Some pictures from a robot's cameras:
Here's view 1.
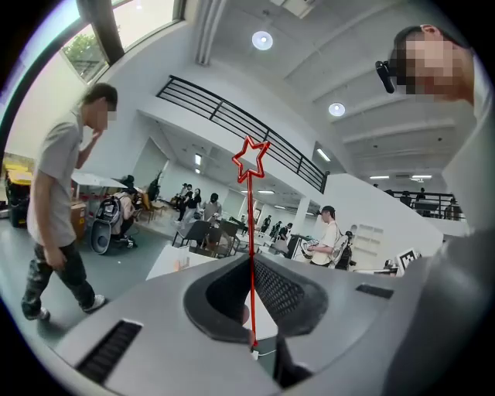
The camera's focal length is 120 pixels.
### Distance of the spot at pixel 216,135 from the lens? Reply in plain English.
Around 2.44 m.

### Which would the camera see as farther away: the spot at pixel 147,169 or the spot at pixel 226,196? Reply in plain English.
The spot at pixel 226,196, it's more distant.

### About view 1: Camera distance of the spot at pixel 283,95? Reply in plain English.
Its depth is about 3.20 m.

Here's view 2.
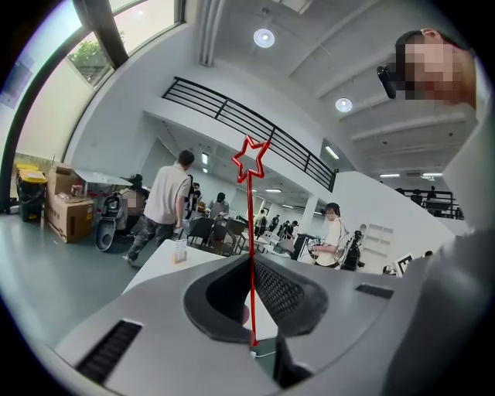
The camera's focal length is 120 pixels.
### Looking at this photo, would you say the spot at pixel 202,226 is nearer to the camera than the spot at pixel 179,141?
yes

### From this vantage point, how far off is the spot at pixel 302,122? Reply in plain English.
About 3.53 m.

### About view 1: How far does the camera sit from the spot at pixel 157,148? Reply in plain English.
3.49 m from the camera.

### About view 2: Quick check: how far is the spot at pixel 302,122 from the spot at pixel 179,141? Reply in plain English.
I get 4.68 m.

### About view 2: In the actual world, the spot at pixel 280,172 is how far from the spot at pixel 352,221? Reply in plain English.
Around 2.65 m.

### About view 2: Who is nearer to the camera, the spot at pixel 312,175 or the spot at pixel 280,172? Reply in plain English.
The spot at pixel 280,172 is nearer.

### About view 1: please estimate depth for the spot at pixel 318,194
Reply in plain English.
Maybe 3.95 m.

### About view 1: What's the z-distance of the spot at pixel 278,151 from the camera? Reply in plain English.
Estimated at 3.40 m.

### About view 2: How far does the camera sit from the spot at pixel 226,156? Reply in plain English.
It's about 3.76 m away.

